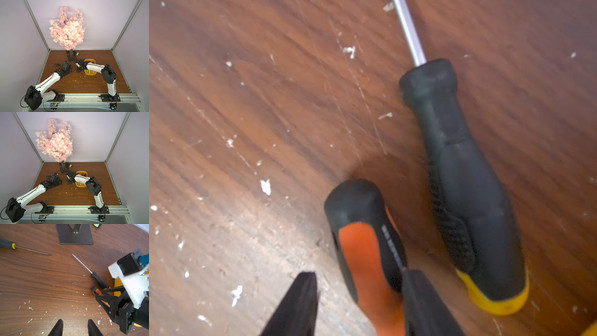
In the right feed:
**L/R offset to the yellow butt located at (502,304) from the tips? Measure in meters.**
0.053 m right

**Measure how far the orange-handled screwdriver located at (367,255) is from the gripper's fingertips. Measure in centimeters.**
Approximately 1.3 cm

